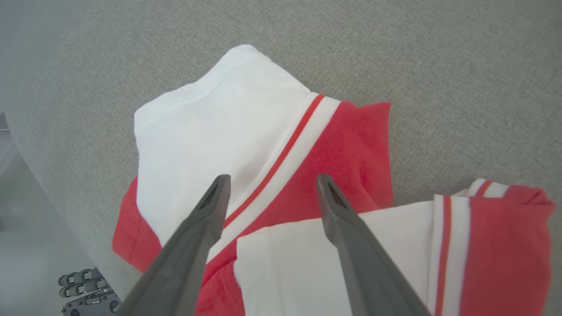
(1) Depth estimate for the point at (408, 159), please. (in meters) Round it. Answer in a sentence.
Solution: The z-distance from the camera to the point at (408, 159) is 0.14 m.
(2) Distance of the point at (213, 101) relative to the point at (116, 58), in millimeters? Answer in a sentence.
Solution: The distance from the point at (116, 58) to the point at (213, 101) is 160 mm.
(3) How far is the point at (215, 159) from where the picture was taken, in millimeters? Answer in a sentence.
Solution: The point at (215, 159) appears at a camera distance of 121 mm.
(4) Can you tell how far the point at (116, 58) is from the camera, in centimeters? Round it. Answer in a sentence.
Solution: The point at (116, 58) has a depth from the camera of 21 cm.
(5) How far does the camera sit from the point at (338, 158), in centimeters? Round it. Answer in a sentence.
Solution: The point at (338, 158) appears at a camera distance of 11 cm.
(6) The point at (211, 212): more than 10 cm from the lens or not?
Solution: no
